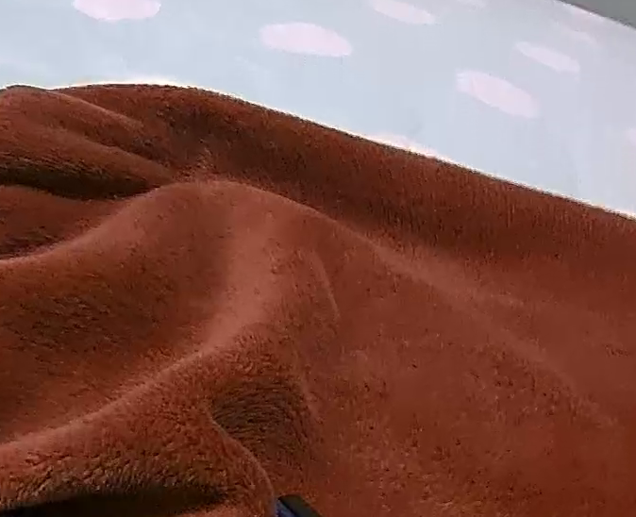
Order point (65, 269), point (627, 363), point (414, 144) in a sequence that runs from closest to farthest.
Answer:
point (65, 269) → point (627, 363) → point (414, 144)

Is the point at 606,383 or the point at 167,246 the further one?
the point at 606,383

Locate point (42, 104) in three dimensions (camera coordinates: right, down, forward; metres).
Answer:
(-0.082, -0.049, 0.202)

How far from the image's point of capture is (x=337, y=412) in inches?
6.81

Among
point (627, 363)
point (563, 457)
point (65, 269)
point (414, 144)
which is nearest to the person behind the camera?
point (65, 269)

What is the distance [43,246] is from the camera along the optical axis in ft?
0.60

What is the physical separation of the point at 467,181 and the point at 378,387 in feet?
0.36

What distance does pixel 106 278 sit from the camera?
16.4 cm

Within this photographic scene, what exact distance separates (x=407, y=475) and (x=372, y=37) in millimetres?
395

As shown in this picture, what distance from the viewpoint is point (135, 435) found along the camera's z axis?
0.12m

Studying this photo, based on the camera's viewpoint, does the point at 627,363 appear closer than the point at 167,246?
No

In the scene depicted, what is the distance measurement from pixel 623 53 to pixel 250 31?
0.47 metres

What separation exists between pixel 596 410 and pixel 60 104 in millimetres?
196

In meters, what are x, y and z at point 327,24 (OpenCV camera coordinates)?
(0.013, -0.174, 0.505)

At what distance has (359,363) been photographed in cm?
18.9

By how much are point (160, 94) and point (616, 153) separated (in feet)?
1.05

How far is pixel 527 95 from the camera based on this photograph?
0.48 meters

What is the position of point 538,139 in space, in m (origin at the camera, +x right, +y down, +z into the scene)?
(0.137, -0.074, 0.414)

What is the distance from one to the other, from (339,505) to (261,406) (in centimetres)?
3.1

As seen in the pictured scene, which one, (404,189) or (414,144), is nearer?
(404,189)

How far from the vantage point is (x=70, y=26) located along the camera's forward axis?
41.9 cm

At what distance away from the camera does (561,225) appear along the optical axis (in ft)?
0.91

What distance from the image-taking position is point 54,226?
0.19 meters
